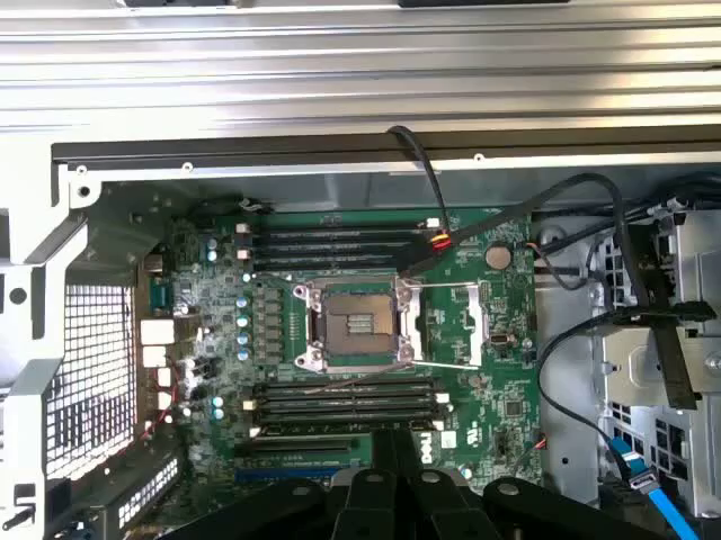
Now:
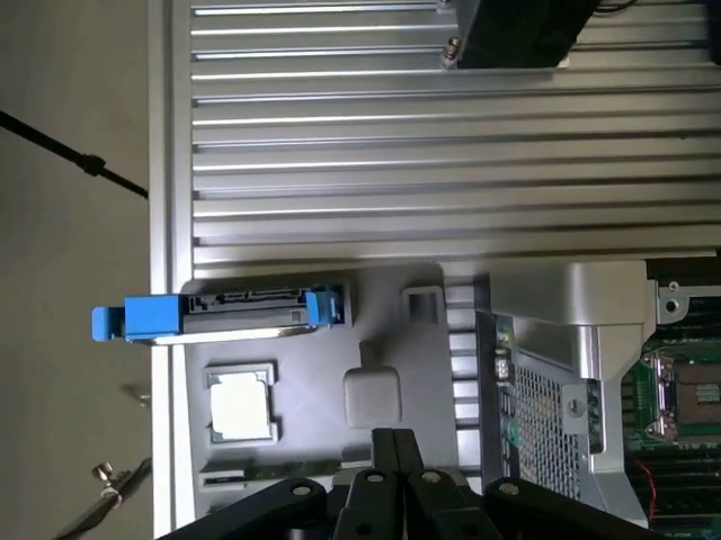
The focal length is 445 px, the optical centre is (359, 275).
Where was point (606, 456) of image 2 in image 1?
[48, 342]
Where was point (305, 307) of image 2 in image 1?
out of view
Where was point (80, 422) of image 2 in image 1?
out of view
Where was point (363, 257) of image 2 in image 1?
hidden
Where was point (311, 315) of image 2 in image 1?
out of view
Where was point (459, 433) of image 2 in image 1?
hidden
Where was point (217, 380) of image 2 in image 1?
out of view
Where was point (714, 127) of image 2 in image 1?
[394, 67]
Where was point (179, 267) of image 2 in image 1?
out of view
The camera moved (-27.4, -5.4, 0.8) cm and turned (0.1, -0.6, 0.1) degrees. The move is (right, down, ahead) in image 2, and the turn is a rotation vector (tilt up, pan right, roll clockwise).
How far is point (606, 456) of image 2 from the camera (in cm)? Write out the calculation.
Match in image 1: (48, 342)
Lens distortion: small
Corrected for the turn = (48, 342) rotated by (-0.1, 0.6, -0.1) degrees = (55, 343)
Shift in x = 55 - 606 = -551 px
Pixels from centre = 55 - 359 = -304 px
Depth = (focal length * move right - pixels from centre * move ahead) / shift = (445 * (-27.4) - (-304) * 0.8) / (-551) = (-12193 - (-243.2)) / (-551) = -11949.8 / (-551) = 21.7 cm
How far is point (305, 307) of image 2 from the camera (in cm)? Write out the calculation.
Match in image 1: out of view, so can't triangulate
Depth by eye: about 21.6 cm
